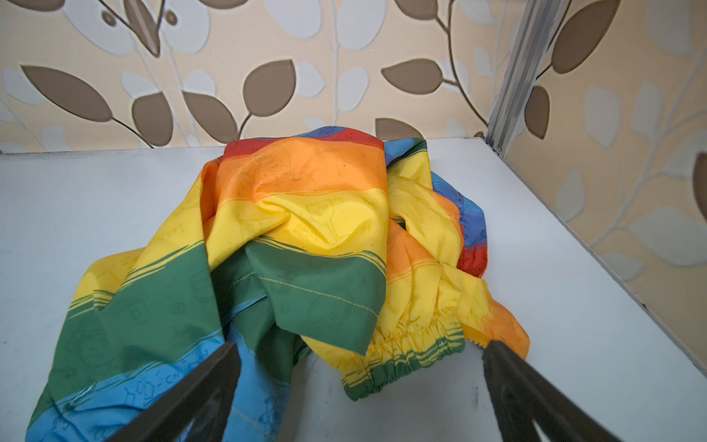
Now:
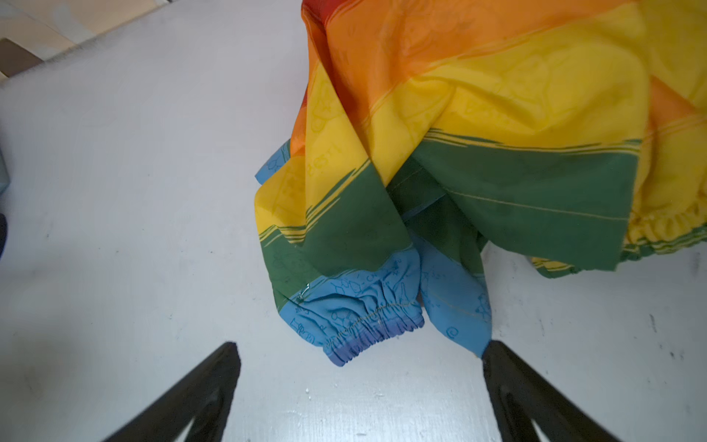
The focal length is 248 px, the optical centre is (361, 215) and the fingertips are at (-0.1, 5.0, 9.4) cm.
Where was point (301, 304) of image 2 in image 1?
[65, 414]
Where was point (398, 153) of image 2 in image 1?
[228, 241]
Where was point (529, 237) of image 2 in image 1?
[298, 313]
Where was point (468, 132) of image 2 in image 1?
[291, 242]
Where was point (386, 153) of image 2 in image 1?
[218, 239]
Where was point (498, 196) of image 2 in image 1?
[283, 279]
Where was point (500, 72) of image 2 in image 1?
[306, 205]
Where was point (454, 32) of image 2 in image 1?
[289, 182]
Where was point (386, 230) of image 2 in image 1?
[196, 307]
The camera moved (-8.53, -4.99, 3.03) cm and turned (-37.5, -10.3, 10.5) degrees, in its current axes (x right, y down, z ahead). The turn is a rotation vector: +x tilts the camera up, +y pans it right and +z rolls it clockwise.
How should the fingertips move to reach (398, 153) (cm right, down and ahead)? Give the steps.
Same point in image 1: (228, 241)
Lens distortion: small
With the camera's turn undone = (228, 241) rotated by (37.5, 10.3, -10.5) degrees = (261, 92)
Disparity in x = 261 − 398 = -137 px
Pixels from centre = 261 − 361 = -100 px
Depth = (focal length × move right − pixels from centre × move ahead) / disparity = (248 × (-8.53) − (-100) × 3.03) / (-137) = (-2115.44 − (-303)) / (-137) = -1812.44 / (-137) = 13.2 cm
Right of the camera ≈ 2.0 cm
Down from the camera ≈ -3.1 cm
Offset = (right, down, depth) − fingertips = (2.0, -3.1, 13.2) − (-0.1, 5.0, 9.4) = (2.1, -8.1, 3.8) cm
Is that point where the fingertips would close? no
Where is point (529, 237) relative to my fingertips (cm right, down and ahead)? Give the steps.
Same point in image 1: (298, 313)
Lens distortion: small
With the camera's turn undone = (298, 313) rotated by (37.5, 10.3, -10.5) degrees = (350, 150)
Disparity in x = 350 − 529 = -179 px
Pixels from centre = 350 − 361 = -11 px
Depth = (focal length × move right − pixels from centre × move ahead) / disparity = (248 × (-8.53) − (-11) × 3.03) / (-179) = (-2115.44 − (-33.33)) / (-179) = -2082.11 / (-179) = 11.6 cm
Right of the camera = (x − centre x) × depth / focal length = (529 − 361) × 11.6 / 248 = 7.9 cm
Down from the camera = (y − centre y) × depth / focal length = (237 − 215) × 11.6 / 248 = 1.0 cm
Offset = (right, down, depth) − fingertips = (7.9, 1.0, 11.6) − (-0.1, 5.0, 9.4) = (8.0, -4.0, 2.2) cm
Is that point where the fingertips would close? no
